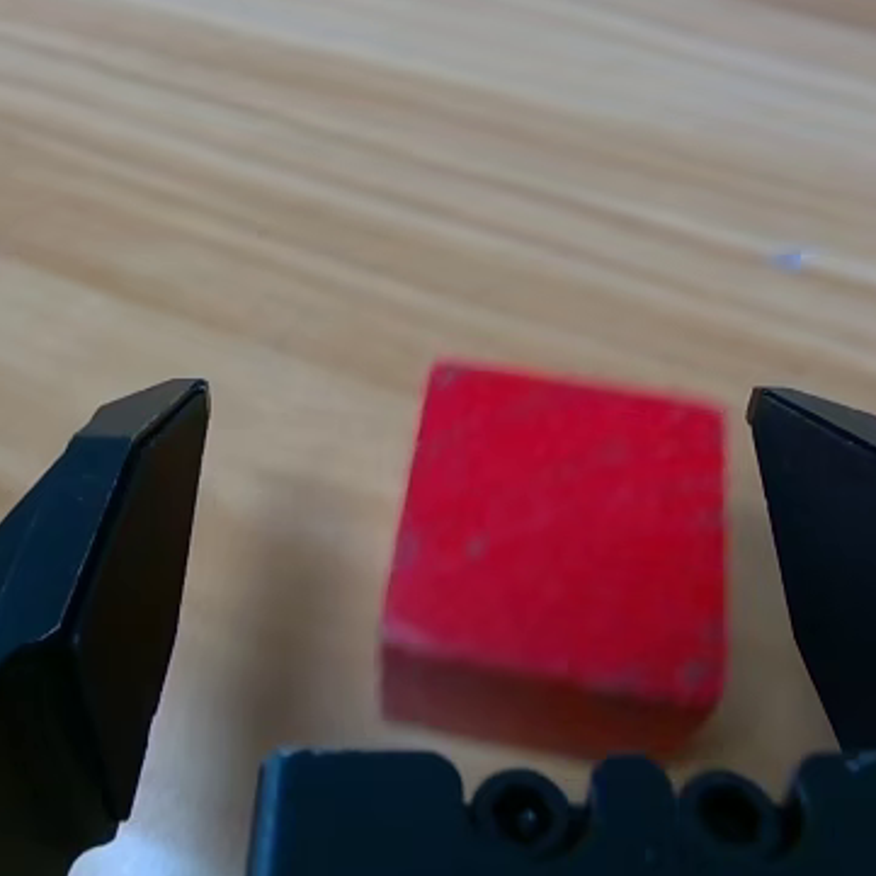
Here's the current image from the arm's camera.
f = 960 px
required jaw opening for the red block located at (x=564, y=532) - 3.9 cm.
viewer distance to the red block located at (x=564, y=532) - 11.8 cm.
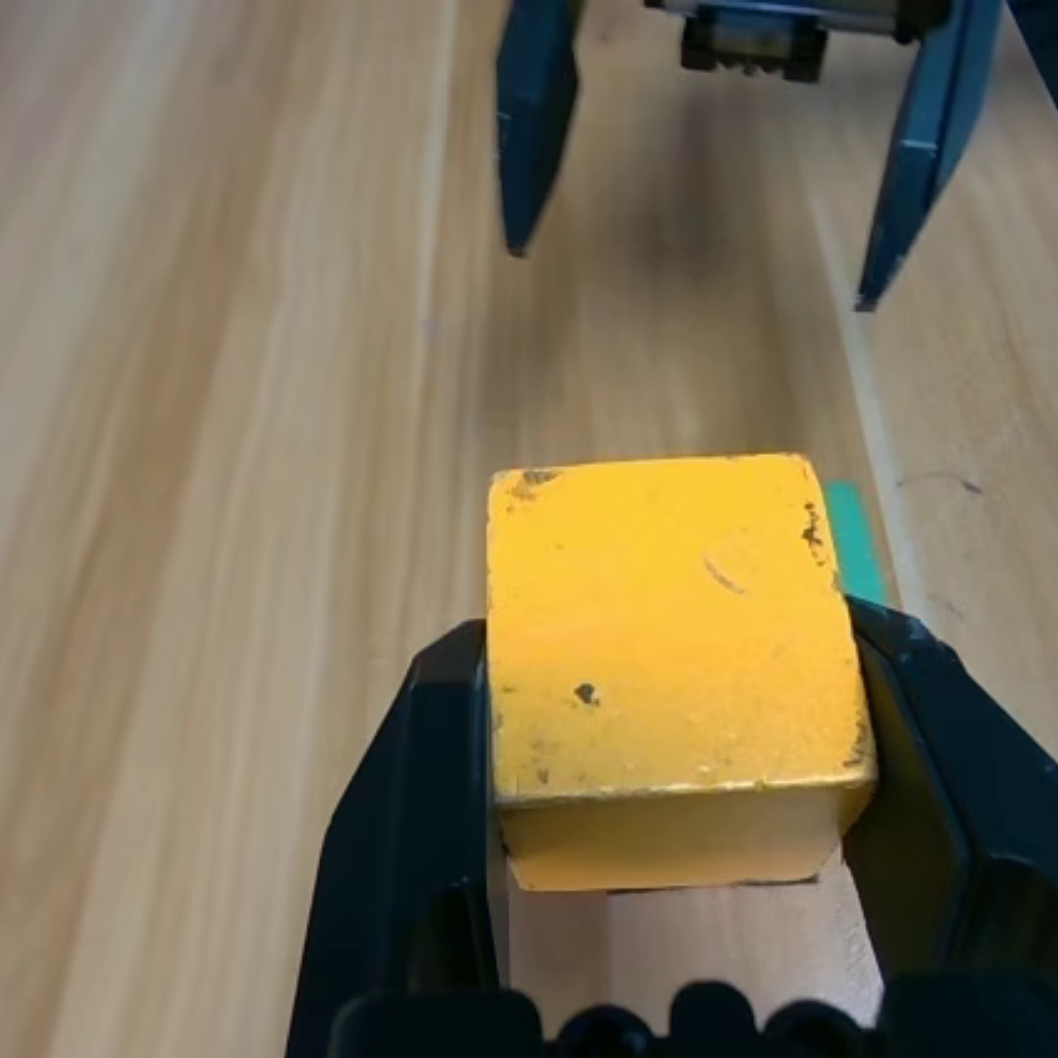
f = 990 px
required jaw opening for the yellow block located at (x=669, y=664) - 4.0 cm.
viewer distance to the yellow block located at (x=669, y=664) - 10.7 cm.
